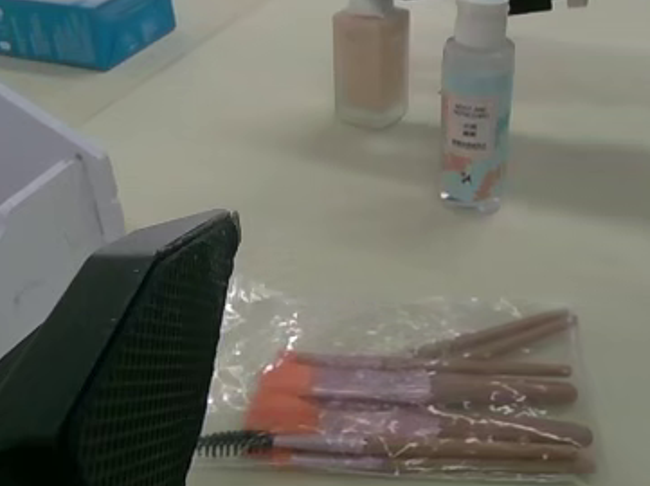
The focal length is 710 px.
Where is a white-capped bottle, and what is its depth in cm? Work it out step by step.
Position in the image: (478, 69)
Edge pixels: (442, 96), (510, 101)
Apparent size = sqrt((510 - 442)^2 + (101 - 96)^2) = 68 px
Real size: about 3.1 cm
Distance from the camera = focal length * real size / apparent size = 710 * 3.1 / 68 = 32.4 cm
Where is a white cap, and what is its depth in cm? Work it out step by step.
Position in the image: (481, 8)
Edge pixels: (458, 16), (507, 19)
Apparent size = sqrt((507 - 458)^2 + (19 - 16)^2) = 49 px
Real size: about 2.1 cm
Distance from the camera = focal length * real size / apparent size = 710 * 2.1 / 49 = 30.4 cm
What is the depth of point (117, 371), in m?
0.06
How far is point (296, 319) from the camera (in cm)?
27.1
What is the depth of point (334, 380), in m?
0.24
